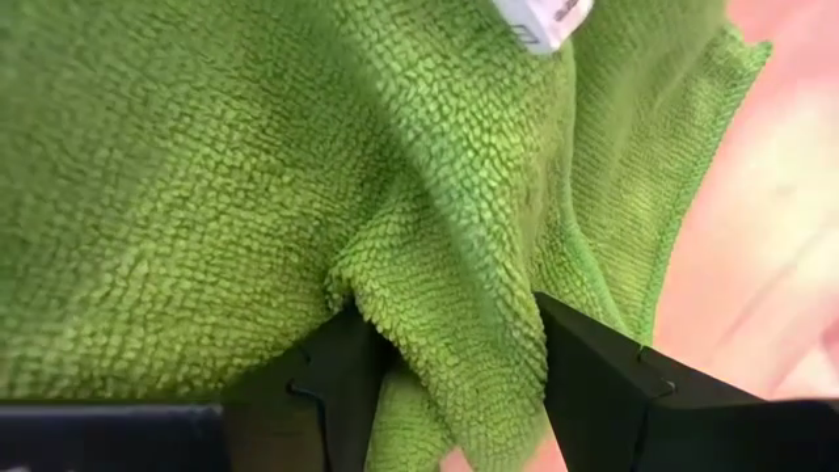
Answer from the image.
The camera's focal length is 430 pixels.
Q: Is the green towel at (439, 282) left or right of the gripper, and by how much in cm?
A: 0.6 to the left
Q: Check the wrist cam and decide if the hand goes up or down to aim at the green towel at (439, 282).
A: up
